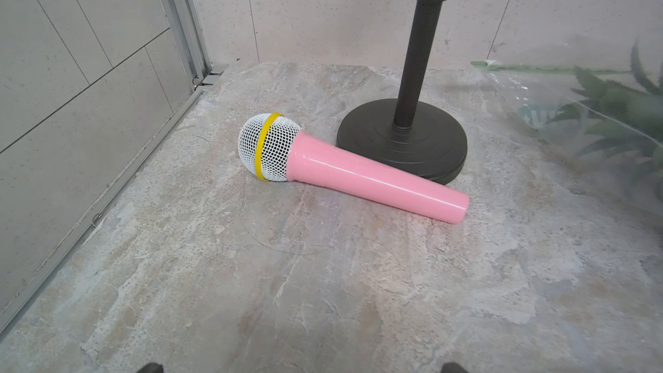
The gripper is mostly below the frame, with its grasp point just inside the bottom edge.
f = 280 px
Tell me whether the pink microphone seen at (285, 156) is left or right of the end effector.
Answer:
left
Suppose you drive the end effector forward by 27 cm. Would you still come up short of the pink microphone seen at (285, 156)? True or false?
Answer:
False.
